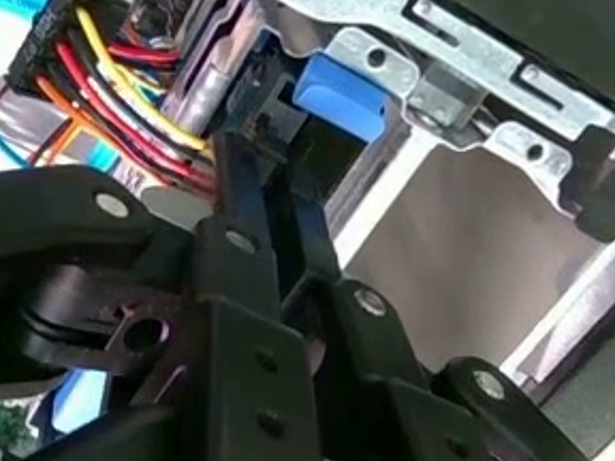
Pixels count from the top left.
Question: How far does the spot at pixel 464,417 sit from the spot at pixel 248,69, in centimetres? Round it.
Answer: Roughly 8 centimetres

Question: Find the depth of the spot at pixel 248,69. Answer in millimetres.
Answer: Roughly 162 millimetres

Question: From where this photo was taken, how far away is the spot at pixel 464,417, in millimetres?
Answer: Roughly 105 millimetres

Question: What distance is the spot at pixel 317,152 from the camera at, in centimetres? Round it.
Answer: Roughly 16 centimetres

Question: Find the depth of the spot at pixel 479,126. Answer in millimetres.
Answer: Roughly 160 millimetres

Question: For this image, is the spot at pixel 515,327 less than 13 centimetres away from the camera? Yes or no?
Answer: No

